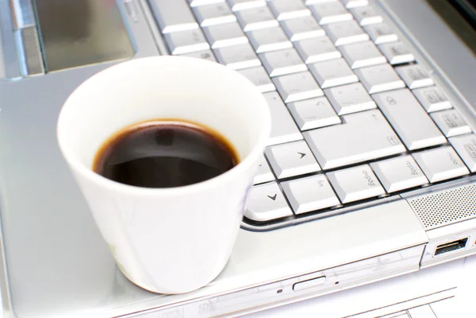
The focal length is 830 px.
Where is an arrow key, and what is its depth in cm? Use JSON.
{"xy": [291, 159], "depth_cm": 31.7}
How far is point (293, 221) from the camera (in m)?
0.299
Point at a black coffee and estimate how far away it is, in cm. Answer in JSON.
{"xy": [164, 154], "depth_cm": 28.1}
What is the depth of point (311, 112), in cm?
33.6
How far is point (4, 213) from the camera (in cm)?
29.5
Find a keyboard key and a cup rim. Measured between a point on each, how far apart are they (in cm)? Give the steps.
Keyboard key: pixel (354, 140), depth ≈ 32.7 cm
Cup rim: pixel (175, 189), depth ≈ 23.2 cm
Difference in the image plane ≈ 6.5 cm
Depth difference = 32.7 − 23.2 = 9.5 cm
Straight-line distance = √(difference in the image plane² + depth difference²) = √(6.5² + 9.5²) = 11.5 cm
